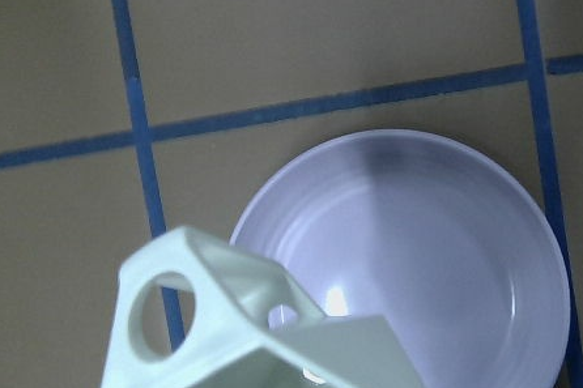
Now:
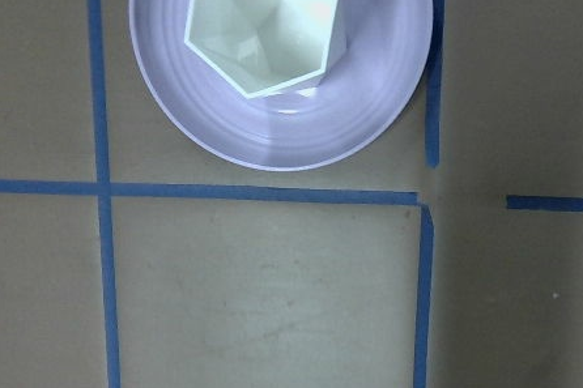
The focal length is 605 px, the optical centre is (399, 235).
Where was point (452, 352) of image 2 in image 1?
out of view
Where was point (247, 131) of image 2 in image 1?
out of view
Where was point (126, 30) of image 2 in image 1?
hidden
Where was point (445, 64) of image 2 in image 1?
[582, 317]
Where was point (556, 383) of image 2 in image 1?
out of view
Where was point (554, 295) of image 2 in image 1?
out of view
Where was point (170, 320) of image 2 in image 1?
out of view
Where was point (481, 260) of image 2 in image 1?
out of view
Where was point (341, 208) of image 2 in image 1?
out of view
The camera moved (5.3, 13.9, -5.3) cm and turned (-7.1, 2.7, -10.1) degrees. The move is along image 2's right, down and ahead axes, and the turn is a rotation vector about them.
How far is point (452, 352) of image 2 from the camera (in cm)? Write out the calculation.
In image 1: out of view, so can't triangulate
Depth ≈ 46.1 cm
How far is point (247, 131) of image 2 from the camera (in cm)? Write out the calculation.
In image 1: out of view, so can't triangulate
Depth ≈ 42.6 cm
